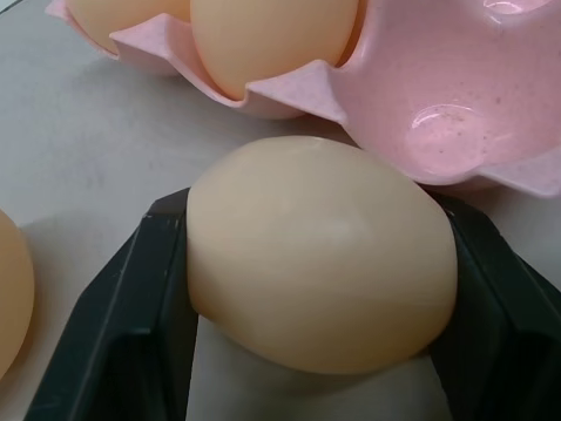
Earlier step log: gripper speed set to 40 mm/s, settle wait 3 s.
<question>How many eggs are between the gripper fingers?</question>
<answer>There is one egg between the fingers.</answer>
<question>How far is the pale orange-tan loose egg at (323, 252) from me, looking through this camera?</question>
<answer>6.4cm</answer>
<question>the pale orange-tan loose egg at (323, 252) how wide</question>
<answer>4.1cm</answer>
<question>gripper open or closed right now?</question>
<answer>Partly open, around an egg</answer>
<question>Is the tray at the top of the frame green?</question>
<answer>No, the tray is pink.</answer>
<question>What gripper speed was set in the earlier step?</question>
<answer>The gripper speed was set to 40 mm/s.</answer>
